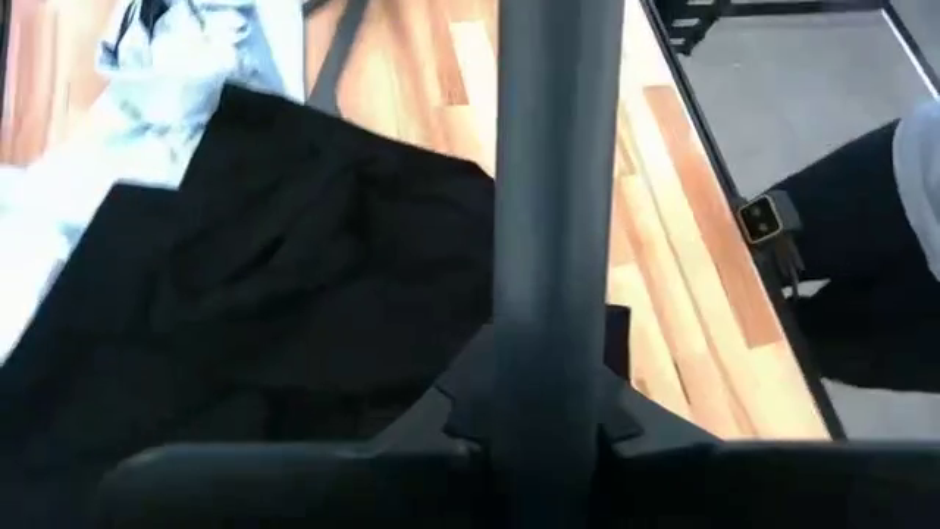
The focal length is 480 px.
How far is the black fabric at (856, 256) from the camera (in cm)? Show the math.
Actual span ≈ 33.4 cm
Opposite edges: (829, 154), (892, 388)
Span in the image = sqrt((892 - 829)^2 + (388 - 154)^2) = 242 px
Depth = focal length * actual span / span in the image = 480 * 33.4 / 242 = 66.2 cm
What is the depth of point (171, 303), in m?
0.367
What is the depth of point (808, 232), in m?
0.660
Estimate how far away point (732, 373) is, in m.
0.481
